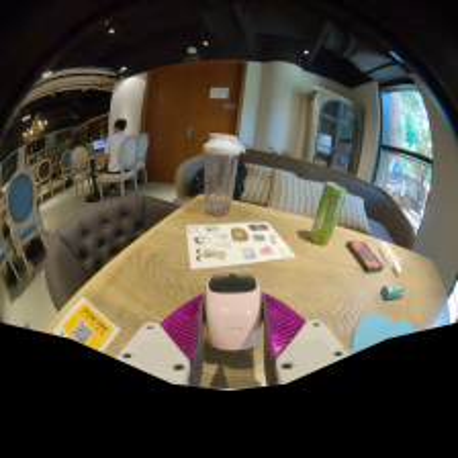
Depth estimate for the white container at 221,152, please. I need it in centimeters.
39.8 centimeters.

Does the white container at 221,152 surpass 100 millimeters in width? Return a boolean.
False

